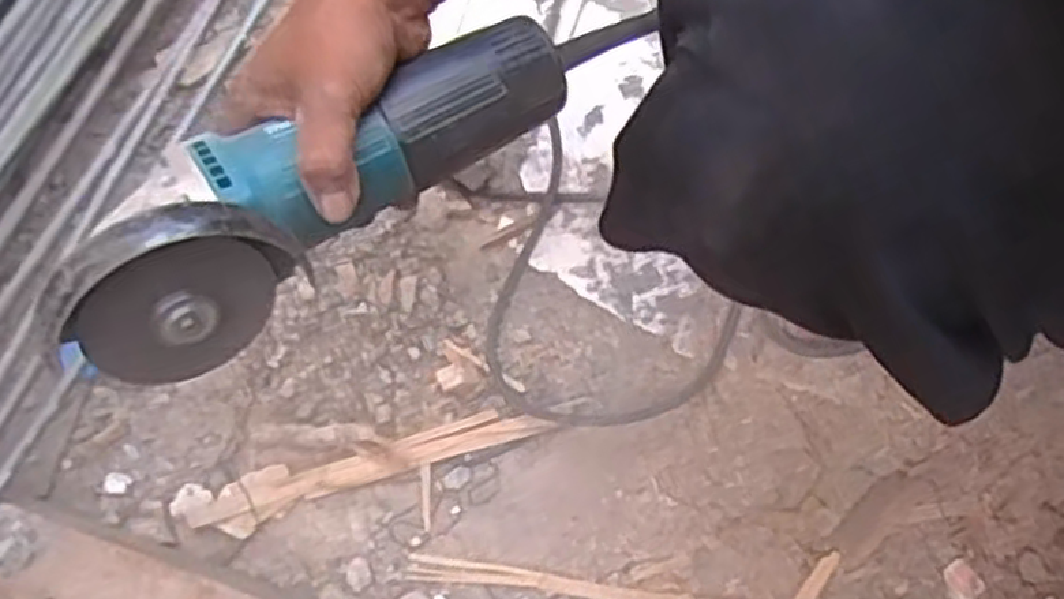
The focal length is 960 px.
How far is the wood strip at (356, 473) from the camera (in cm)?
61.0
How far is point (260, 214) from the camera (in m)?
0.42
